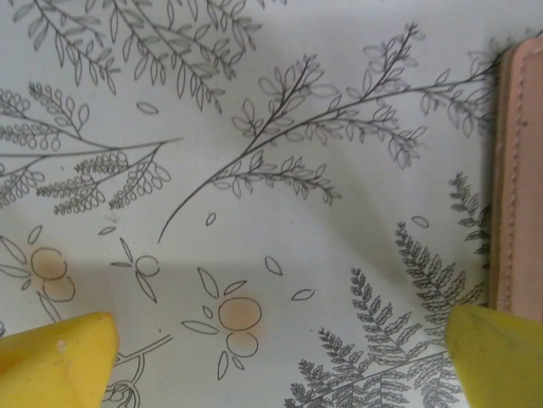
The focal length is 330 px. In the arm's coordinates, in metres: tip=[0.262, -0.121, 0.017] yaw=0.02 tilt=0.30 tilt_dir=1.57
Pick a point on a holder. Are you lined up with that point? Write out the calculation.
Holder: at (519, 170)
Where the gripper would land: (280, 318)
Gap right in the picture ≈ 0.065 m
Gap up in the picture ≈ 0.043 m
Picture right, in the arm's axes = (cos(yaw), sin(yaw)) = (cos(0.02), sin(0.02)) = (1.000, 0.020)
Picture up, in the arm's axes = (-sin(yaw), cos(yaw)) = (-0.020, 1.000)
Move = gap right * picture right + gap up * picture up = 0.065 * (1.000, 0.020) + 0.043 * (-0.020, 1.000) = (0.064, 0.044) m
New position = tip + move = (0.262, -0.121) + (0.064, 0.044) = (0.326, -0.077) m
Distance to move = sqrt(0.064^2 + 0.044^2) = 0.078 m
Lined up (within 0.02 m)? 0.078 >= 0.02, so no
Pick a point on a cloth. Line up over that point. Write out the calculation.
Cloth: at (255, 85)
Where the gripper would land: (280, 318)
Gap right in the picture ≈ -0.006 m
Gap up in the picture ≈ 0.065 m
Picture right, in the arm's axes = (cos(yaw), sin(yaw)) = (cos(0.02), sin(0.02)) = (1.000, 0.020)
Picture up, in the arm's axes = (-sin(yaw), cos(yaw)) = (-0.020, 1.000)
Move = gap right * picture right + gap up * picture up = -0.006 * (1.000, 0.020) + 0.065 * (-0.020, 1.000) = (-0.007, 0.065) m
New position = tip + move = (0.262, -0.121) + (-0.007, 0.065) = (0.255, -0.056) m
Distance to move = sqrt((-0.007)^2 + 0.065^2) = 0.065 m
Lined up to begin with (within 0.02 m)? 0.065 >= 0.02, so no
